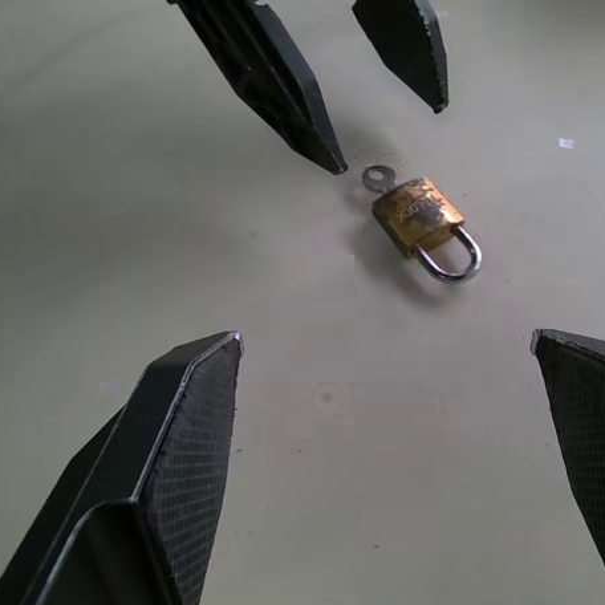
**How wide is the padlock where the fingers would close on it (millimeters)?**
24

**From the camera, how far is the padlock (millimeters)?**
180

